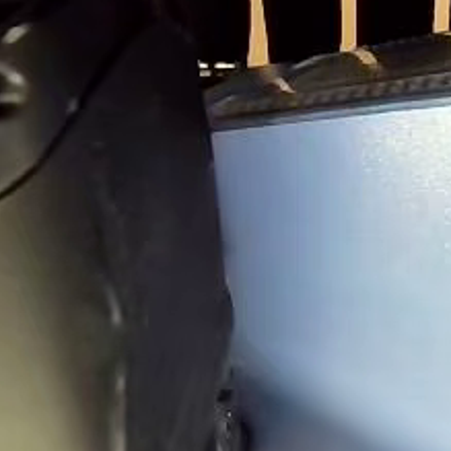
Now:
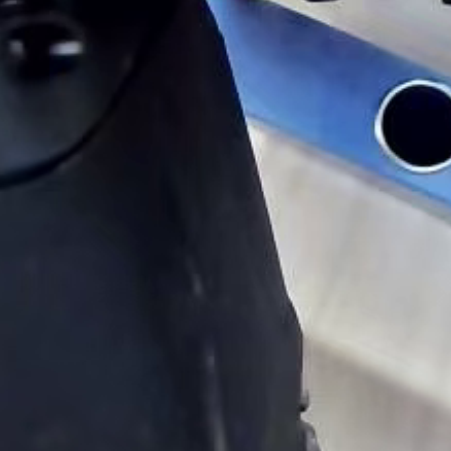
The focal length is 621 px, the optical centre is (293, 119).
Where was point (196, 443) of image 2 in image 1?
on the gripper
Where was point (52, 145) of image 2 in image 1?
on the gripper
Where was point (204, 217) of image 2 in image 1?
on the gripper
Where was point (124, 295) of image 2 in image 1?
on the gripper
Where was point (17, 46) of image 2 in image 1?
on the gripper
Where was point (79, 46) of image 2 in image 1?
on the gripper
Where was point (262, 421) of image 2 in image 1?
on the gripper
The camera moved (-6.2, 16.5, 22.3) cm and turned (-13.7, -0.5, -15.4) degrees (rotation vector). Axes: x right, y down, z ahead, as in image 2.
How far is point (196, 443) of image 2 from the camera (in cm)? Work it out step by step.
Same point in image 1: it moves with the camera, so can't triangulate
Depth by eye ≈ 6.0 cm
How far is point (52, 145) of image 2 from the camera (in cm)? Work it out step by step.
Same point in image 1: it moves with the camera, so can't triangulate
Depth by eye ≈ 4.9 cm
